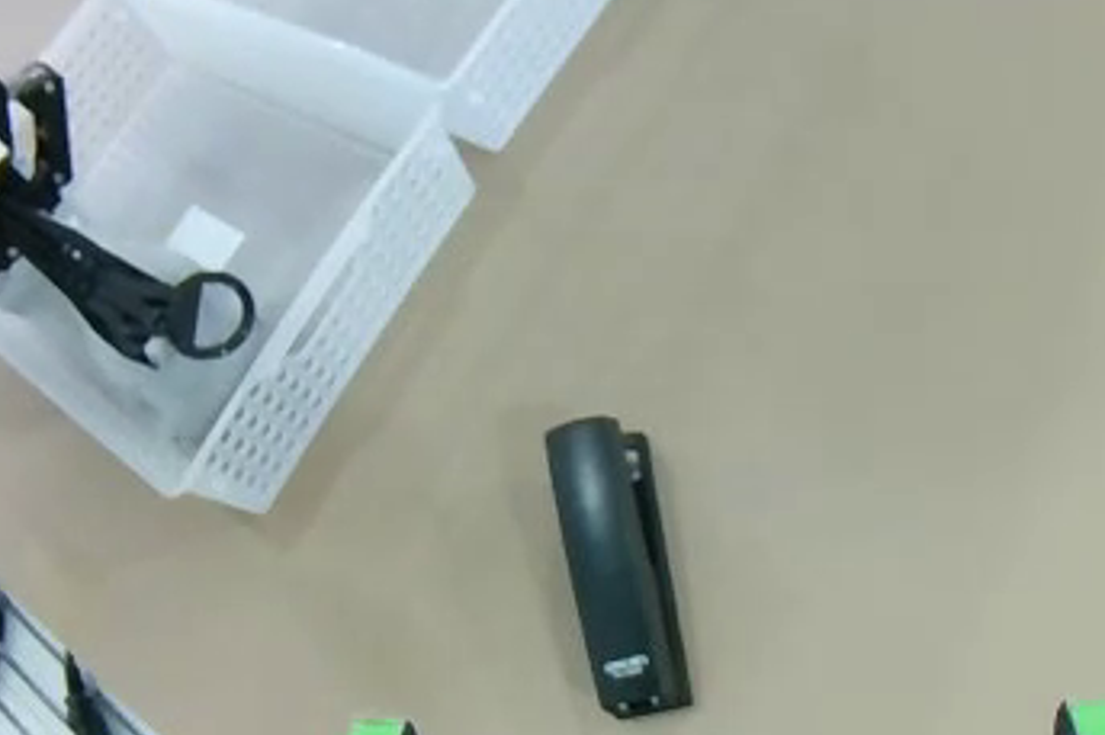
Query: Give the depth of the stapler @ x=618, y=566 relative to the camera.
(A) 17 inches
(B) 49 inches
(C) 10 inches
(D) 29 inches
Result: (A)
Query: Give me the longest visible dimension of the stapler @ x=618, y=566.
(A) 5 inches
(B) 2 inches
Result: (A)
Query: Tell me if the stapler @ x=618, y=566 would slide into a 0.9 inches opening without touching the sides.
(A) Yes
(B) No
Result: (B)
